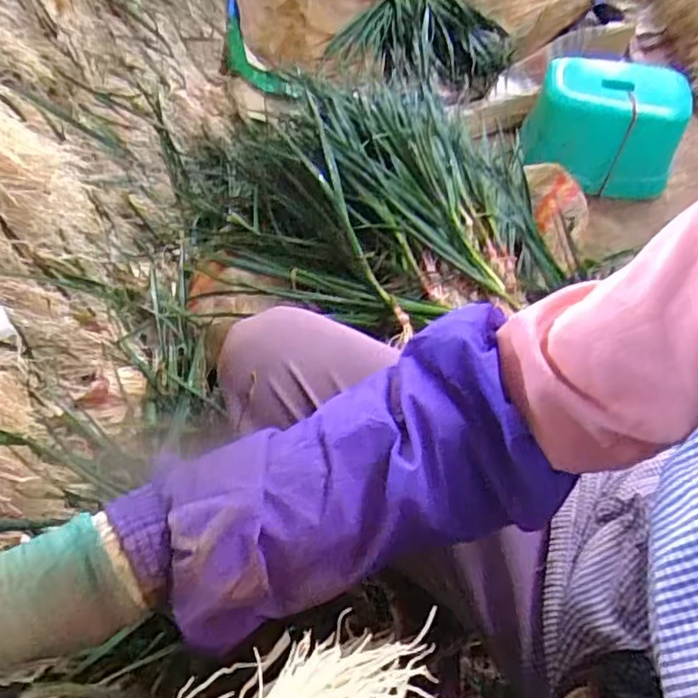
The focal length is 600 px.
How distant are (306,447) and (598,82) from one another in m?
1.12

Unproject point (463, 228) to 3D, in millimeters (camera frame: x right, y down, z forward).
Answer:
(143, -151, 758)

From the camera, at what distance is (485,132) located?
1252 millimetres

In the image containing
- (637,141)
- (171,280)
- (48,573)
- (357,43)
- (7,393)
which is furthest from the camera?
(357,43)

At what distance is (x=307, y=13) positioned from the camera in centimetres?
149.5

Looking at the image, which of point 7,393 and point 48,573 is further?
point 7,393

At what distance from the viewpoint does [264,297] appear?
29.74 inches

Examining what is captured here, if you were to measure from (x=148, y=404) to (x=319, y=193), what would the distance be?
35.0 centimetres

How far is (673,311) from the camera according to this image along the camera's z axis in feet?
0.86

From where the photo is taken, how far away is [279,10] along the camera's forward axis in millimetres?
1522

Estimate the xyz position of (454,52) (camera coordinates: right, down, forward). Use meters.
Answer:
(0.263, -0.741, 1.497)

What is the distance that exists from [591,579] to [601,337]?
0.637ft

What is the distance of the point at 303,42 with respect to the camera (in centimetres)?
146.1

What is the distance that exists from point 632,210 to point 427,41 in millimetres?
706

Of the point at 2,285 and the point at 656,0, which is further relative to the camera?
the point at 656,0

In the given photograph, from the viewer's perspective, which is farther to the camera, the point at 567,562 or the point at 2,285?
the point at 2,285

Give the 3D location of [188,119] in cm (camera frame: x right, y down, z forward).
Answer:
(-29.2, -41.8, 107.4)

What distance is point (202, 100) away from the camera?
3.797 ft

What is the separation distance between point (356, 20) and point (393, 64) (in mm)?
211

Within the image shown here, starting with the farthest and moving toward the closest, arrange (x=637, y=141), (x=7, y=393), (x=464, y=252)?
(x=637, y=141)
(x=464, y=252)
(x=7, y=393)

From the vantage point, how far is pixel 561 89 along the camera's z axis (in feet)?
3.80

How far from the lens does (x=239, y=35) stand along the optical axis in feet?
4.52

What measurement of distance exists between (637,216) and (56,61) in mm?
1058
